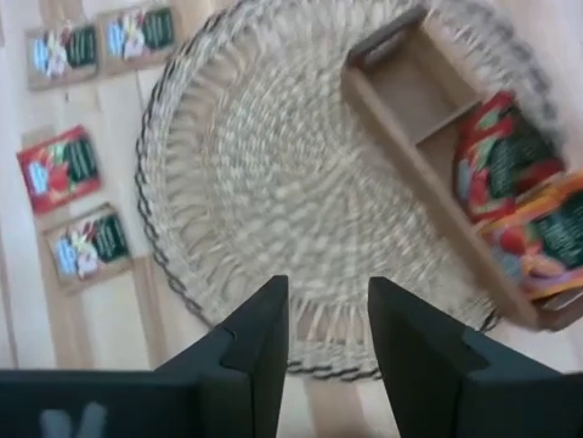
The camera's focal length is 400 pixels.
the red strawberry tea sachet at (60, 168) est. width: 3.0 in
